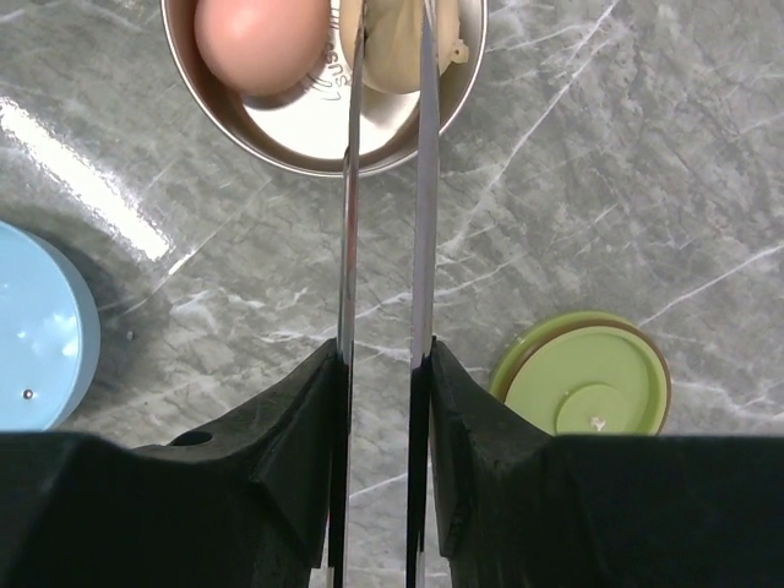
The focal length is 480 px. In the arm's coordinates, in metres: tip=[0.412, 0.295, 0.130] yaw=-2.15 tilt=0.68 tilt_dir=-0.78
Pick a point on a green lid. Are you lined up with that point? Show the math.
Green lid: pixel (583, 373)
Going straight down, the gripper lands at: (360, 280)
Offset right in the image ~ 0.130 m
Offset up in the image ~ -0.057 m
Image right, in the arm's axes = (cos(yaw), sin(yaw)) = (cos(-2.15), sin(-2.15)) = (-0.547, -0.837)
Image up, in the arm's axes = (-sin(yaw), cos(yaw)) = (0.837, -0.547)
Move = offset right * image right + offset up * image up = 0.130 * (-0.547, -0.837) + (-0.057) * (0.837, -0.547) = (-0.119, -0.078) m
New position = tip + move = (0.412, 0.295) + (-0.119, -0.078) = (0.293, 0.217) m
Length of the move = sqrt((-0.119)**2 + (-0.078)**2) = 0.142 m
Lined up (within 0.02 m)? 0.142 >= 0.02, so no
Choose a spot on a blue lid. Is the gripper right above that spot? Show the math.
Blue lid: pixel (50, 327)
Going straight down, the gripper lands at: (360, 280)
Offset right in the image ~ -0.150 m
Offset up in the image ~ -0.016 m
Image right, in the arm's axes = (cos(yaw), sin(yaw)) = (cos(-2.15), sin(-2.15)) = (-0.547, -0.837)
Image up, in the arm's axes = (-sin(yaw), cos(yaw)) = (0.837, -0.547)
Move = offset right * image right + offset up * image up = -0.150 * (-0.547, -0.837) + (-0.016) * (0.837, -0.547) = (0.069, 0.134) m
New position = tip + move = (0.412, 0.295) + (0.069, 0.134) = (0.481, 0.429) m
Length of the move = sqrt(0.069**2 + 0.134**2) = 0.151 m
Lined up (within 0.02 m)? 0.151 >= 0.02, so no
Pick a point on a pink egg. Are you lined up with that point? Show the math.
Pink egg: pixel (260, 45)
Going straight down, the gripper lands at: (360, 280)
Offset right in the image ~ -0.040 m
Offset up in the image ~ 0.103 m
Image right, in the arm's axes = (cos(yaw), sin(yaw)) = (cos(-2.15), sin(-2.15)) = (-0.547, -0.837)
Image up, in the arm's axes = (-sin(yaw), cos(yaw)) = (0.837, -0.547)
Move = offset right * image right + offset up * image up = -0.040 * (-0.547, -0.837) + 0.103 * (0.837, -0.547) = (0.108, -0.023) m
New position = tip + move = (0.412, 0.295) + (0.108, -0.023) = (0.520, 0.272) m
Length of the move = sqrt(0.108**2 + (-0.023)**2) = 0.110 m
Lined up (within 0.02 m)? 0.110 >= 0.02, so no
